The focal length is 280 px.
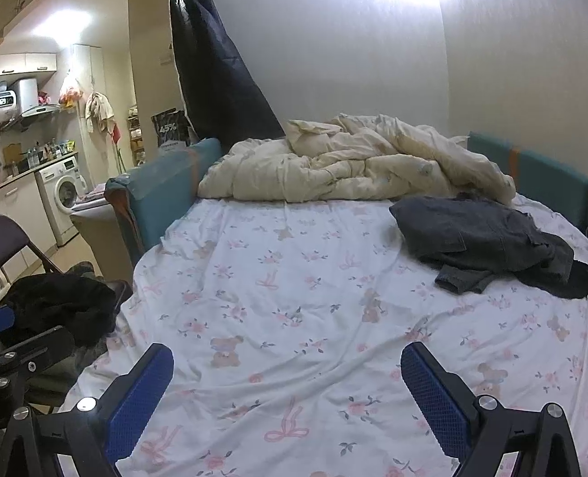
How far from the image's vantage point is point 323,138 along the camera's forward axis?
1.02 meters

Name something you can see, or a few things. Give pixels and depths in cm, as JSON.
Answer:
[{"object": "cream duvet", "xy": [361, 166], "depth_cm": 93.0}, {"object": "pants", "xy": [487, 241], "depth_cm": 45.0}]

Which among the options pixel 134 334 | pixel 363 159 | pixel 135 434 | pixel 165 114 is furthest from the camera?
pixel 165 114

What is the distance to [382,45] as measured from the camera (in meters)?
1.39

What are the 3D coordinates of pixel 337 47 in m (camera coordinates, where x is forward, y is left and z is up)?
(1.406, -0.270, 1.193)

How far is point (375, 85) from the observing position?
150.7 centimetres

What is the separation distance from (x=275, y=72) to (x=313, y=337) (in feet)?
5.24

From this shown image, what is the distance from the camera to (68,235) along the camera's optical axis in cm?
212.2

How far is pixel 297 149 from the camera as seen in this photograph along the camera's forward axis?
3.322 feet

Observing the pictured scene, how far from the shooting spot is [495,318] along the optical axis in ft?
1.15

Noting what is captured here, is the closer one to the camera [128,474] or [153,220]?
[128,474]

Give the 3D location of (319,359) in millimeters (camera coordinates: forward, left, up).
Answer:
(341, -34, -159)

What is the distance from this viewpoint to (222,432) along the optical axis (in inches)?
9.55

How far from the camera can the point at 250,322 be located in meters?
0.42

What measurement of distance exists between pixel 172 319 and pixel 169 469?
26.1 centimetres

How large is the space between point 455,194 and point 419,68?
3.960 feet

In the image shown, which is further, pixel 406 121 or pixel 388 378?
pixel 406 121

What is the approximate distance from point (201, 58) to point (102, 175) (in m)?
2.36
